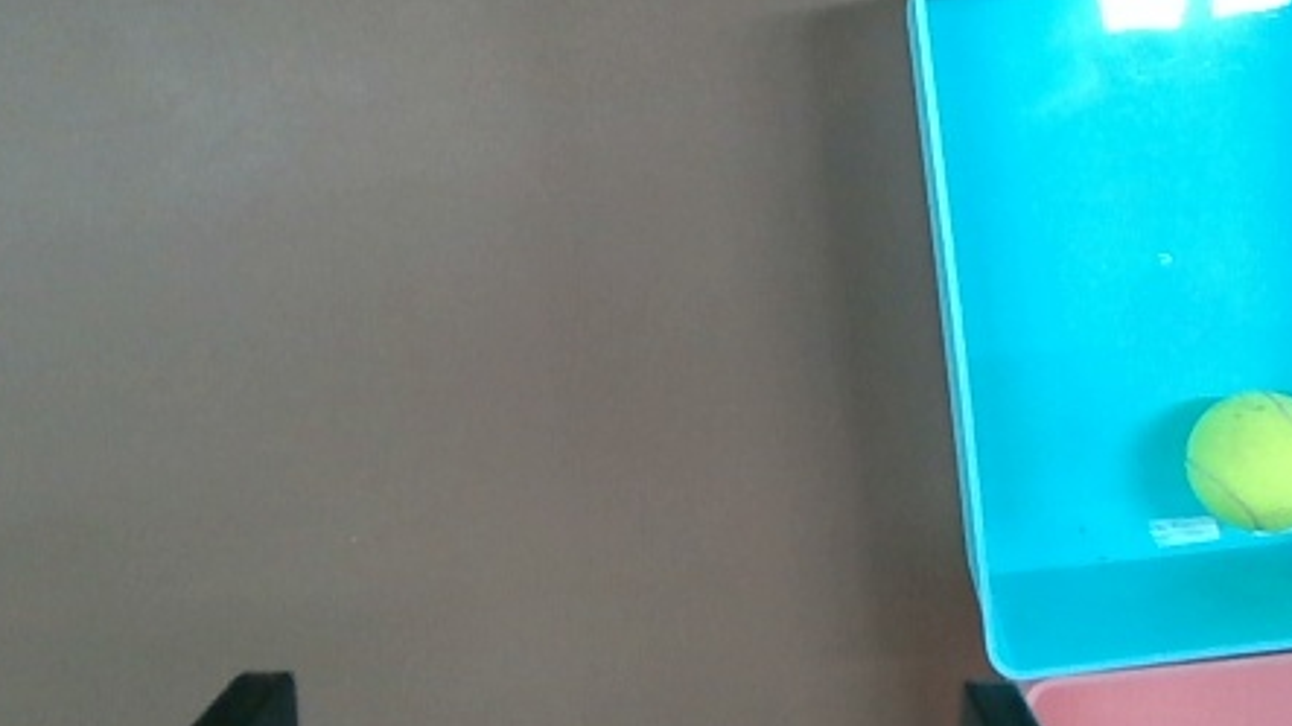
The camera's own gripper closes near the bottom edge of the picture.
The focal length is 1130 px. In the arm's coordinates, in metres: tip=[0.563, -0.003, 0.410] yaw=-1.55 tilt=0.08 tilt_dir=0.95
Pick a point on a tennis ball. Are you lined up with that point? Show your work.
Tennis ball: at (1261, 450)
Where the gripper would land: (740, 360)
Gap right in the picture: about 0.240 m
Gap up in the picture: about -0.035 m
Picture right, in the arm's axes = (cos(yaw), sin(yaw)) = (cos(-1.55), sin(-1.55)) = (0.021, -1.000)
Picture up, in the arm's axes = (-sin(yaw), cos(yaw)) = (1.000, 0.021)
Move = gap right * picture right + gap up * picture up = 0.240 * (0.021, -1.000) + (-0.035) * (1.000, 0.021) = (-0.030, -0.241) m
New position = tip + move = (0.563, -0.003) + (-0.030, -0.241) = (0.533, -0.244) m
Length of the move = sqrt((-0.030)^2 + (-0.241)^2) = 0.243 m
Lined up (within 0.02 m)? 0.243 >= 0.02, so no
